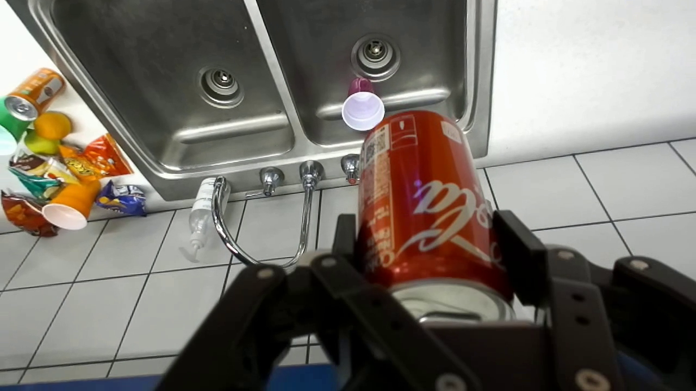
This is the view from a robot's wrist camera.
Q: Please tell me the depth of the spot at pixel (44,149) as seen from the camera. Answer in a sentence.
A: From the viewpoint of this photo, the spot at pixel (44,149) is 87.2 cm away.
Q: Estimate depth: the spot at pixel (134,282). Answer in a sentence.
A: The range from the camera to the spot at pixel (134,282) is 92.4 cm.
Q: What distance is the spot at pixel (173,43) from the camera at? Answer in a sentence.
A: The spot at pixel (173,43) has a depth from the camera of 87.5 cm.
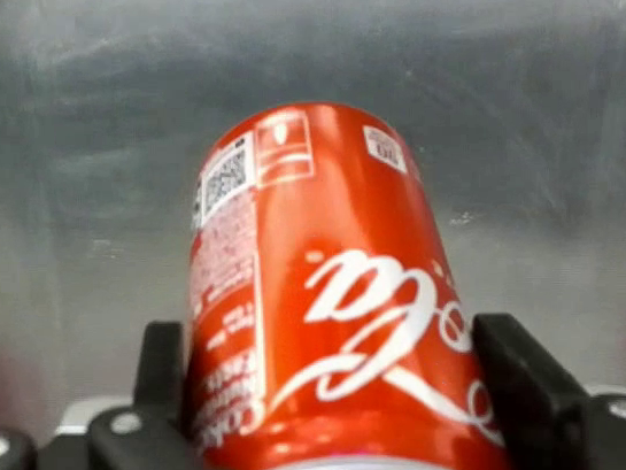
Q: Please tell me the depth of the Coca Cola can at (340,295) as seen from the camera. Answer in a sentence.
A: From the viewpoint of this photo, the Coca Cola can at (340,295) is 13.9 cm away.
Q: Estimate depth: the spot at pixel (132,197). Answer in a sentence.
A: The range from the camera to the spot at pixel (132,197) is 39.6 cm.
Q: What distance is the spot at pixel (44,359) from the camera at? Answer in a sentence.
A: The spot at pixel (44,359) has a depth from the camera of 42.8 cm.
